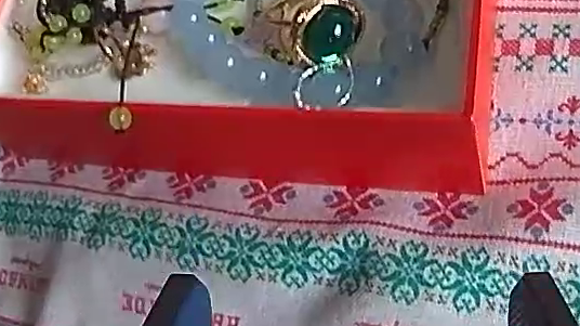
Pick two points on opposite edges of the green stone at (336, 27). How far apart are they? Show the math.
Actual size ≈ 1.8 cm
Edges: (306, 57), (353, 11)
Size in pixels = √((353 − 306)² + (57 − 11)²) = 66 px
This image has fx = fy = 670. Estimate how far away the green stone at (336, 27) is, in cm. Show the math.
Distance from the camera = focal length × actual size / size in pixels = 670 × 1.8 / 66 = 18.3 cm
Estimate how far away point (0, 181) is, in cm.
24.2
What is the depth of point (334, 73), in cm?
18.2
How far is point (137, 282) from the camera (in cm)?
20.7
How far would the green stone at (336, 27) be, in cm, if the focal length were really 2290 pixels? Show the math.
Distance from the camera = focal length × actual size / size in pixels = 2290 × 1.8 / 66 = 62.5 cm
